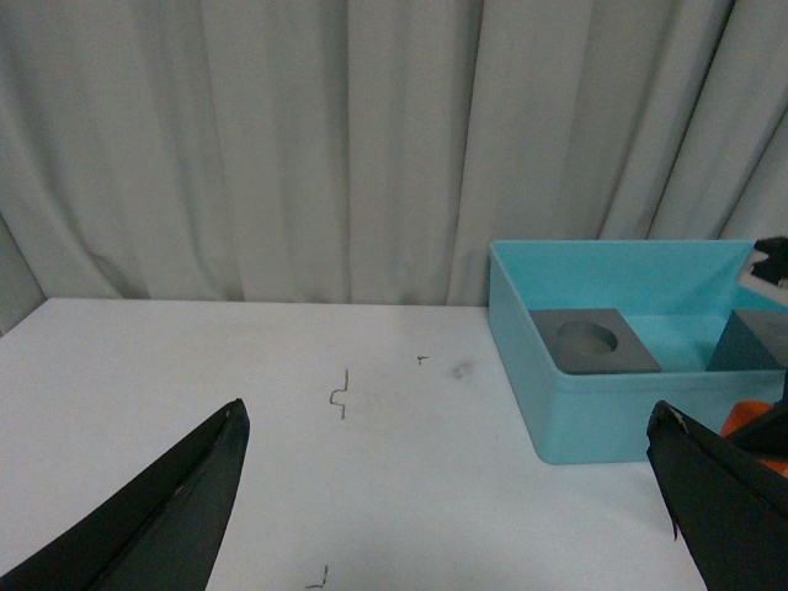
Q: I need to center on the matte gray square-recessed cube seen at (589,339). Shift left or right?
1. right
2. left
A: 1.
Q: If we only count the gripper's forward direction, how far is the matte gray square-recessed cube seen at (589,339) from the fingertips?
1. 5.6in
2. 11.2in
3. 7.9in
A: 2.
